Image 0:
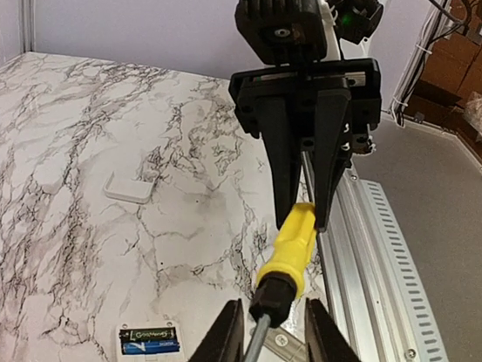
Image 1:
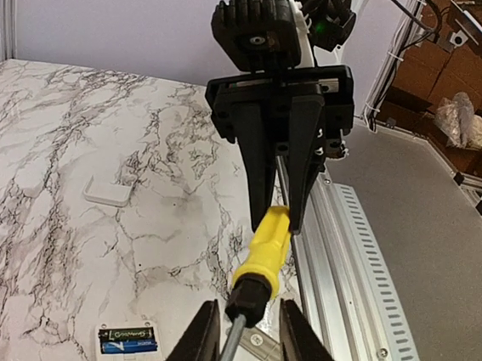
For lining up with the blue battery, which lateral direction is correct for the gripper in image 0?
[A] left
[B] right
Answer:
A
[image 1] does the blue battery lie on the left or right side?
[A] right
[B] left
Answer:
B
